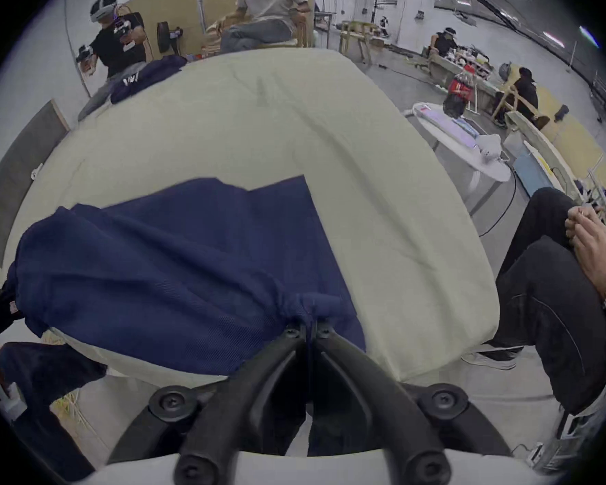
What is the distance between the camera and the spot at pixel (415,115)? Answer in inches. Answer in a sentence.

The camera is separated from the spot at pixel (415,115) by 13.0in.

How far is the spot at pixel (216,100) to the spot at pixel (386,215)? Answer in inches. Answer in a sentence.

Measured in 3D, the distance from the spot at pixel (216,100) to the spot at pixel (386,215) is 14.4in.

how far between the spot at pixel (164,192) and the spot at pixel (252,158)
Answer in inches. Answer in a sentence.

The Euclidean distance from the spot at pixel (164,192) to the spot at pixel (252,158) measures 4.1in.

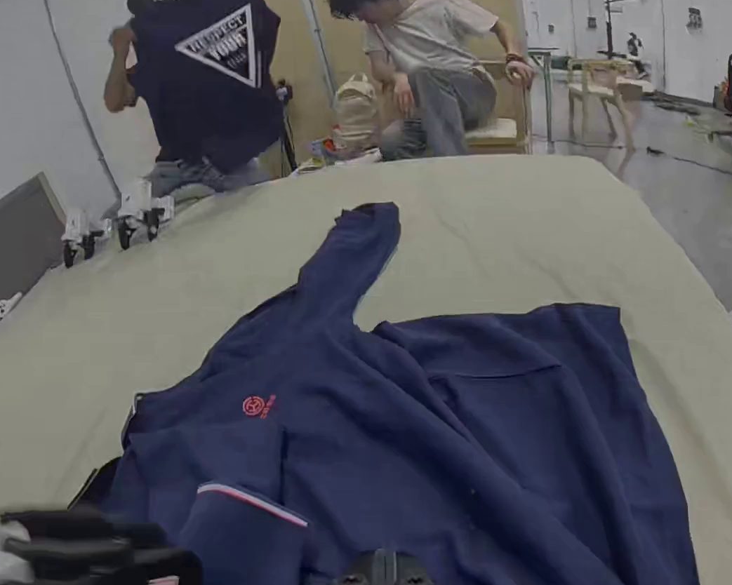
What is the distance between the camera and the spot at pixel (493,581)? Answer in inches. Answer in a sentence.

The camera is separated from the spot at pixel (493,581) by 8.3in.

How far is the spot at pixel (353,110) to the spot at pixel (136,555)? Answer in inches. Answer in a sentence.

Measured in 3D, the distance from the spot at pixel (353,110) to the spot at pixel (136,555) is 79.1in.

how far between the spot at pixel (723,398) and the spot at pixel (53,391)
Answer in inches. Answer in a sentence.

The Euclidean distance from the spot at pixel (723,398) to the spot at pixel (53,391) measures 38.1in.

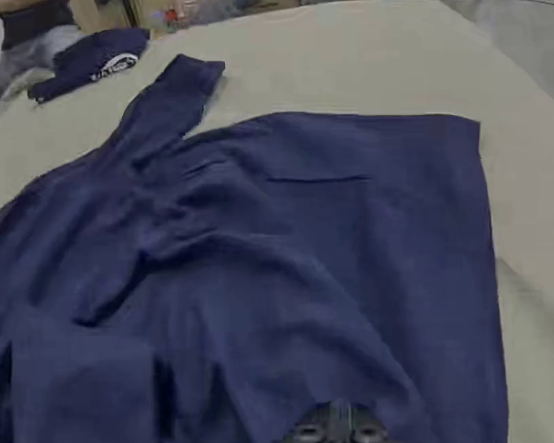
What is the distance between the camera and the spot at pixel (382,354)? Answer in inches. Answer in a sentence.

The camera is separated from the spot at pixel (382,354) by 8.3in.

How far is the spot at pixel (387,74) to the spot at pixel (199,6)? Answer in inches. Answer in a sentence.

Measured in 3D, the distance from the spot at pixel (387,74) to the spot at pixel (199,6) is 40.6in.

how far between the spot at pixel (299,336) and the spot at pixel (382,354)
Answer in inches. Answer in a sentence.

The Euclidean distance from the spot at pixel (299,336) to the spot at pixel (382,354) measures 2.1in.

